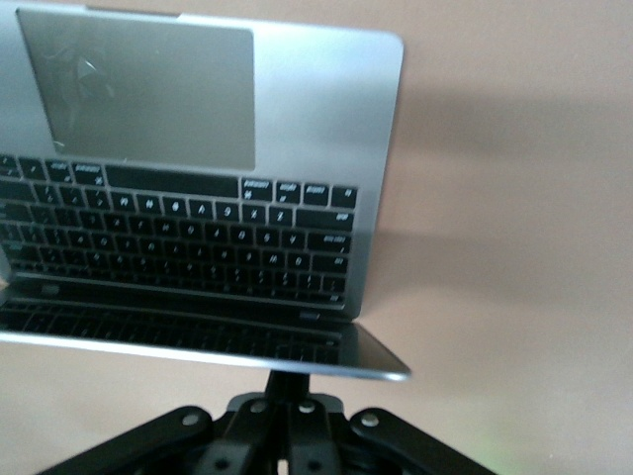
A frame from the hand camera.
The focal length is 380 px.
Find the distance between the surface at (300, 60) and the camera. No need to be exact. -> 9 inches.
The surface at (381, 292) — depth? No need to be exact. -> The depth is 12 inches.
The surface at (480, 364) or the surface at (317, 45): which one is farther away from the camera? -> The surface at (480, 364).
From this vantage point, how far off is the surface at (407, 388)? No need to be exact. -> 14 inches from the camera.
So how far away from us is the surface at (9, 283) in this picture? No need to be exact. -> Estimated at 13 inches.
